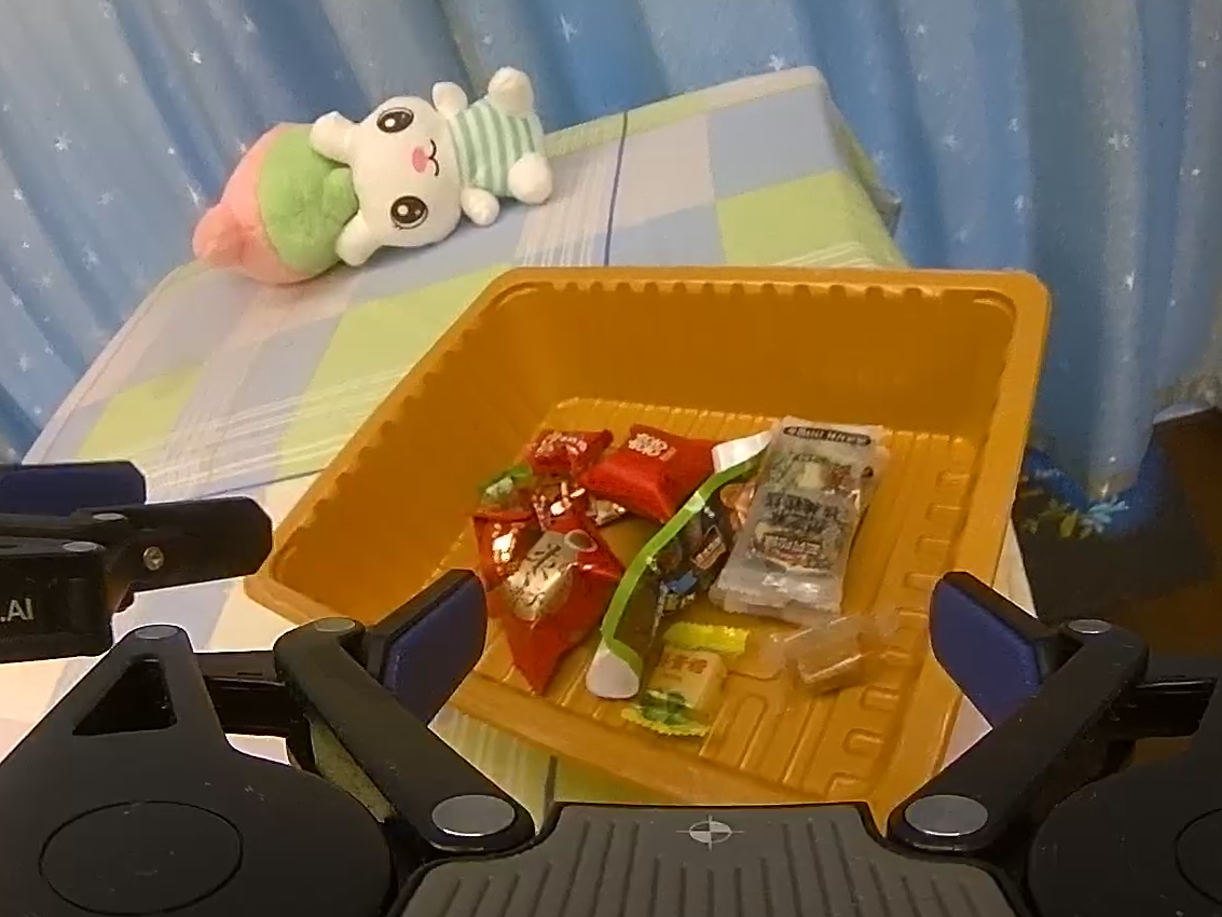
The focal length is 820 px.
Q: What does the grey packet @ (804, 518) measure across?
A: roughly 4 cm
Q: How far is the orange plastic tray @ (766, 313) to the yellow-green candy @ (690, 669)?
A: roughly 15 cm
Q: Which one is farther, camera-wise: the orange plastic tray @ (766, 313) or the grey packet @ (804, 518)?
A: the orange plastic tray
